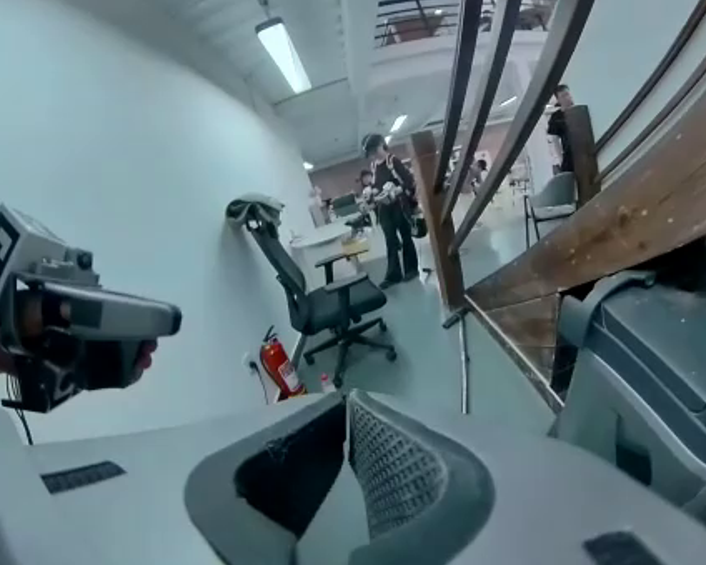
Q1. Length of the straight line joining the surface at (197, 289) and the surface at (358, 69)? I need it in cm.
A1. It's about 302.5 cm.

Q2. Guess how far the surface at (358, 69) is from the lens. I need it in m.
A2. Roughly 2.422 m.

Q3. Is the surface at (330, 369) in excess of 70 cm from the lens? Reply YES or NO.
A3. YES

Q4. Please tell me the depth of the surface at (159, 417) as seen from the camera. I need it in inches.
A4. The depth is 26.2 in.

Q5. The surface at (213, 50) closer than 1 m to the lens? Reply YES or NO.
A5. NO

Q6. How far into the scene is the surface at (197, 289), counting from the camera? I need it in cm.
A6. The camera is 103.4 cm from the surface at (197, 289).

